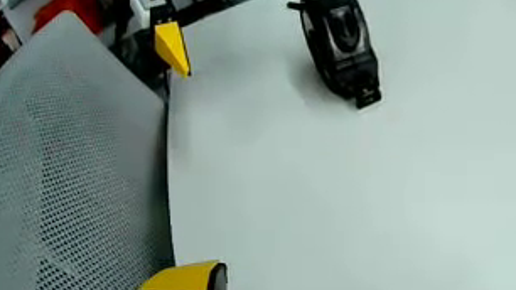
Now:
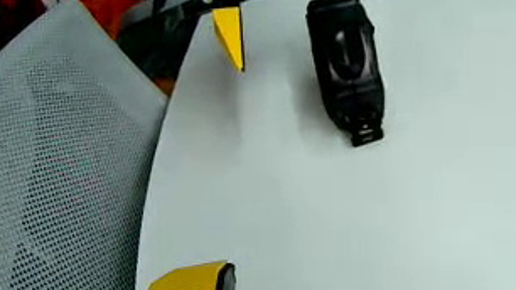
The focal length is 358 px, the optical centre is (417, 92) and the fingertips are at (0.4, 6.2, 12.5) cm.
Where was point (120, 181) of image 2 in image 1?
[132, 185]
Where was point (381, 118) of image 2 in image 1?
[377, 84]
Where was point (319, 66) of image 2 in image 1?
[316, 48]
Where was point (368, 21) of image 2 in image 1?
[357, 3]
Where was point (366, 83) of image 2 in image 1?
[362, 54]
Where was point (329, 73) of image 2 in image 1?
[330, 47]
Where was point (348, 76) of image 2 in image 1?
[346, 49]
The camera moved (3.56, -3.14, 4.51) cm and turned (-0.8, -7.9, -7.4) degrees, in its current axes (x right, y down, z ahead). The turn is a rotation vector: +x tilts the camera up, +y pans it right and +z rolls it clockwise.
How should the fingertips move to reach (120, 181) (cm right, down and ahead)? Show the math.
Same point in image 1: (132, 185)
Lens distortion: too large to triangulate
Depth by eye ≈ 21.5 cm
Right of the camera ≈ -24.8 cm
Down from the camera ≈ 7.4 cm
From the fingertips = (right, down, depth) − fingertips = (-24.8, 7.4, 21.5) − (0.4, 6.2, 12.5) = (-25.2, 1.2, 9.0) cm
Would closing now pinch that exact spot? no
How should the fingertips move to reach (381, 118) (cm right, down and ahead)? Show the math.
Same point in image 1: (377, 84)
Lens distortion: small
With the camera's turn undone = (377, 84) rotated by (0.8, 7.9, 7.4) degrees = (428, 77)
Parallax in x = 428 − 381 = 47 px
Pixels from centre = 428 − 417 = 11 px
Depth = (focal length × move right − pixels from centre × move ahead) ÷ parallax = (358 × 3.56 − 11 × 4.51) ÷ 47 = (1274.48 − 49.61) ÷ 47 = 1224.87 ÷ 47 = 26.1 cm
Right of the camera = (x − centre x) × depth ÷ focal length = (381 − 417) × 26.1 ÷ 358 = -2.6 cm
Down from the camera = (y − centre y) × depth ÷ focal length = (118 − 92) × 26.1 ÷ 358 = 1.9 cm
From the fingertips = (right, down, depth) − fingertips = (-2.6, 1.9, 26.1) − (0.4, 6.2, 12.5) = (-3.0, -4.3, 13.6) cm
Would closing now pinch that exact spot? no
